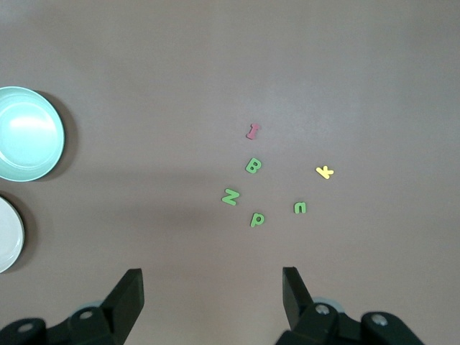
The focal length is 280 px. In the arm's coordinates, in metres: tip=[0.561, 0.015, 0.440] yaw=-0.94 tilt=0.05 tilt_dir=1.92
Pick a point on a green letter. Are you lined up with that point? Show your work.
Green letter: pixel (254, 164)
Spot straight below the gripper: (233, 180)
Error right in the picture ≈ 0.046 m
Error up in the picture ≈ 0.033 m
Picture right, in the arm's axes = (cos(yaw), sin(yaw)) = (cos(-0.94), sin(-0.94)) = (0.590, -0.808)
Picture up, in the arm's axes = (-sin(yaw), cos(yaw)) = (0.808, 0.590)
Move = error right · picture right + error up · picture up = 0.046 · (0.590, -0.808) + 0.033 · (0.808, 0.590) = (0.054, -0.018) m
Goal = tip + move = (0.561, 0.015) + (0.054, -0.018) = (0.615, -0.003) m
Distance to move = √(0.054² + (-0.018)²) = 0.057 m
Lined up (within 0.02 m)? 0.057 ≥ 0.02, so no
